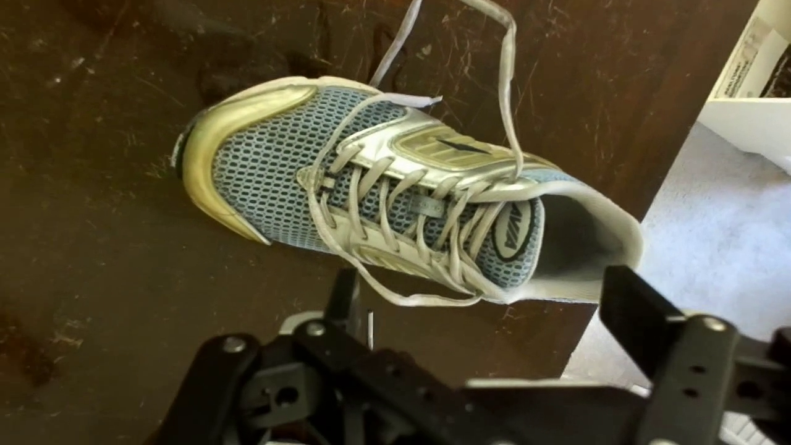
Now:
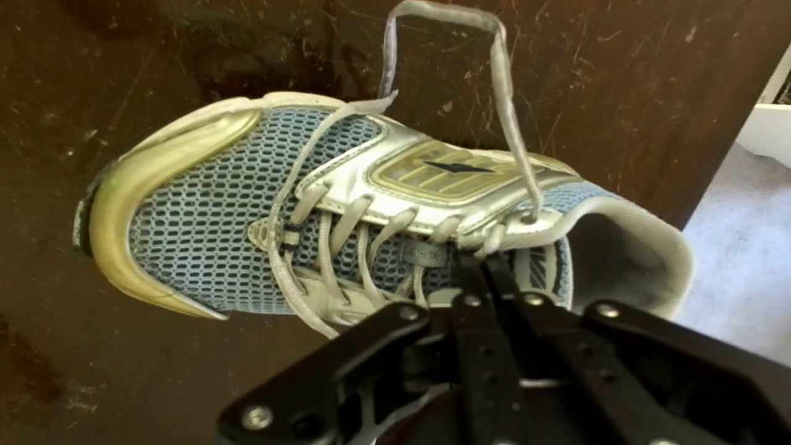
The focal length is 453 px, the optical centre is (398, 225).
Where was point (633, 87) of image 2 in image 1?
[606, 36]
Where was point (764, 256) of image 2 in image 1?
[756, 252]
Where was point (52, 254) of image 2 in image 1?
[39, 182]
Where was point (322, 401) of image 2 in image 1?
on the gripper
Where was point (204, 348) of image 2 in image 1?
[188, 285]
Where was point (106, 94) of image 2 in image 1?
[93, 23]
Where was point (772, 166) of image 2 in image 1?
[761, 163]
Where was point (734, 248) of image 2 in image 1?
[726, 245]
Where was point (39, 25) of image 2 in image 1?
out of view
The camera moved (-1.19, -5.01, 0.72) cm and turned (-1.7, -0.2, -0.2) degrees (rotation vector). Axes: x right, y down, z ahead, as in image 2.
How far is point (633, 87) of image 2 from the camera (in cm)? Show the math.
Match in image 1: (606, 36)
Lens distortion: small
With the camera's turn undone = (606, 36) rotated by (1.7, 0.2, 0.2) degrees = (611, 20)
Parallax in y = 20 - 87 = -67 px
Pixels from centre = 20 - 225 = -205 px
Depth = (focal length * move down - pixels from centre * move ahead) / parallax = (453 * (-5.01) - (-205) * 0.72) / (-67) = (-2269.53 - (-147.6)) / (-67) = -2121.93 / (-67) = 31.7 cm
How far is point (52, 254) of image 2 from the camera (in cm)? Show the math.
Match in image 1: (39, 182)
Lens distortion: small
With the camera's turn undone = (39, 182) rotated by (1.7, 0.2, 0.2) degrees = (41, 167)
Parallax in y = 167 - 254 = -87 px
Pixels from centre = 167 - 225 = -58 px
Depth = (focal length * move down - pixels from centre * move ahead) / parallax = (453 * (-5.01) - (-58) * 0.72) / (-87) = (-2269.53 - (-41.76)) / (-87) = -2227.77 / (-87) = 25.6 cm
